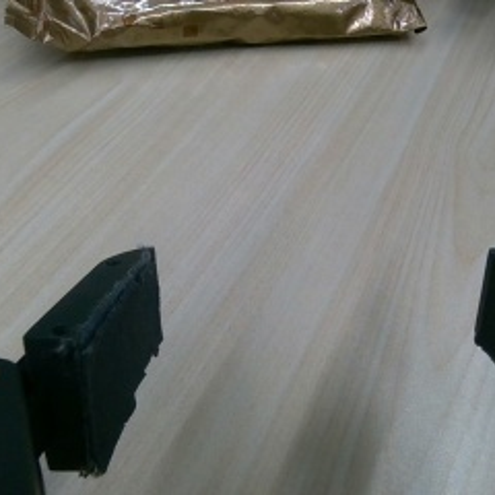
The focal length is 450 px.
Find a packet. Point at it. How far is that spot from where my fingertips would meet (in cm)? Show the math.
Where the fingertips would meet: pixel (318, 277), depth ≈ 11.4 cm
Packet: pixel (215, 21), depth ≈ 20.3 cm
Ahead = object depth - fingertip depth = 20.3 - 11.4 = 8.9 cm
Right of the fingertips ≈ -3.9 cm
Down from the fingertips ≈ -11.0 cm
Distance = √(ahead² + right² + down²) = √(8.9² + (-3.9)² + (-11.0)²) = 14.7 cm
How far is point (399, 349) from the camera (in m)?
0.141
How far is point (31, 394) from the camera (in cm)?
6.5
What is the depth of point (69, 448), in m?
0.067
